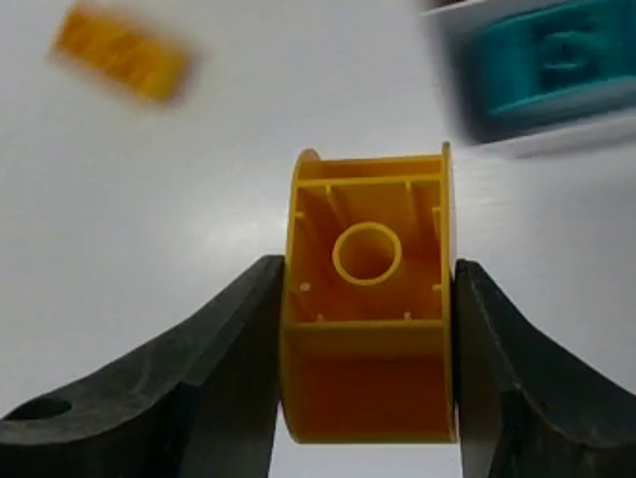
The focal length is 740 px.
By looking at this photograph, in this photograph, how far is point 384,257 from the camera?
0.147m

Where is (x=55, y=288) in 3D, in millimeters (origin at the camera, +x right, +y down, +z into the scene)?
(-144, 26, 429)

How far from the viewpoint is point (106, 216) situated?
0.415 meters

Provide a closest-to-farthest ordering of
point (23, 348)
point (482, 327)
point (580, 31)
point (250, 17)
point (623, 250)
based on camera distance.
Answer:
point (482, 327)
point (580, 31)
point (623, 250)
point (250, 17)
point (23, 348)

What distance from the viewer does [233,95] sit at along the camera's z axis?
1.257 feet

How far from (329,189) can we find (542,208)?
0.675 feet

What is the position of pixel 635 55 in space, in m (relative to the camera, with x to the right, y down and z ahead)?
(0.112, -0.065, 0.249)

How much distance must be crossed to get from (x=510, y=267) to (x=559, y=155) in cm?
5.5

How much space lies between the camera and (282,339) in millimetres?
135

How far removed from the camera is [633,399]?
0.262 feet

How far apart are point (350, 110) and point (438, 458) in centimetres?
16.9

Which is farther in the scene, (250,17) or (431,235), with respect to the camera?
(250,17)

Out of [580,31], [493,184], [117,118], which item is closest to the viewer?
[580,31]

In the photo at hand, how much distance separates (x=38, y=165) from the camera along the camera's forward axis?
0.432 metres

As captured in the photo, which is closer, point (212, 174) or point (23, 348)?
point (212, 174)

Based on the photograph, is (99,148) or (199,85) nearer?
(199,85)

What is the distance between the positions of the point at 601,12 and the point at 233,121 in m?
0.198

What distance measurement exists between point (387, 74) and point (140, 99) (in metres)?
0.139

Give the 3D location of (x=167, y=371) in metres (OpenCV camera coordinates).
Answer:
(-0.018, 0.016, 0.094)

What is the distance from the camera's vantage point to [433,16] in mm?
248

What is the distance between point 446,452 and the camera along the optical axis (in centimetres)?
34.6

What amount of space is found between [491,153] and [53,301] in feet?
0.836

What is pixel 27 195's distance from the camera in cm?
43.5
